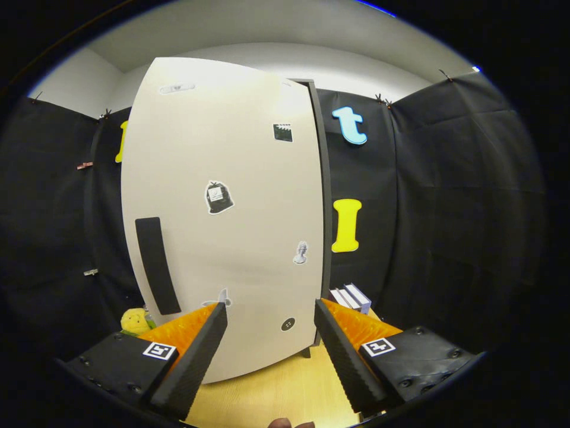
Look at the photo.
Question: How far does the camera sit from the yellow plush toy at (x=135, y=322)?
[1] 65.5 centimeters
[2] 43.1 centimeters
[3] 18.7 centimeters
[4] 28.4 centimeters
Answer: 2

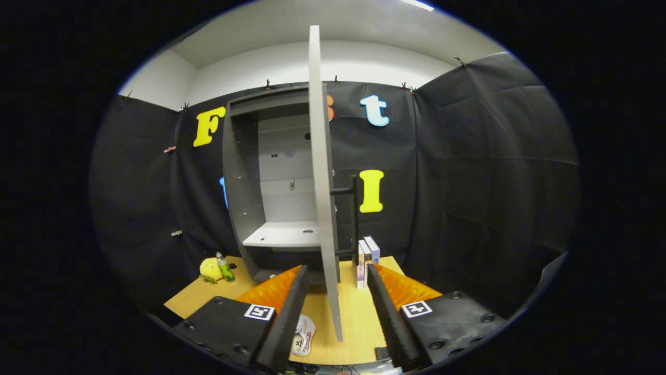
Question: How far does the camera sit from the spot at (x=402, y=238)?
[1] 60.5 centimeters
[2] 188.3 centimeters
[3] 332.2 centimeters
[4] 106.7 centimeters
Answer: 4

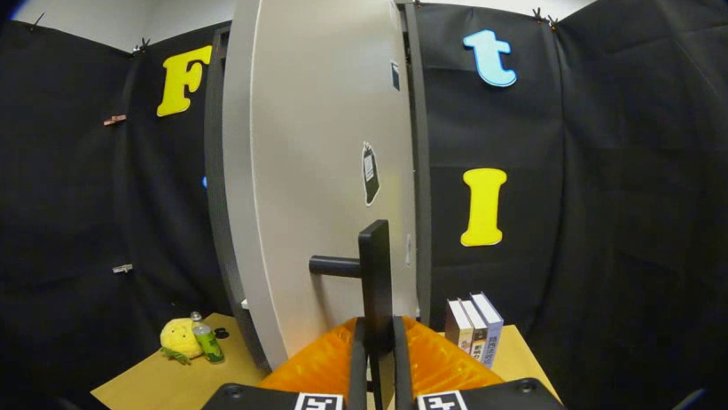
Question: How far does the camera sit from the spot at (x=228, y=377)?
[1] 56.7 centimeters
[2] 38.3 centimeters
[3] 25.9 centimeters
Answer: 1

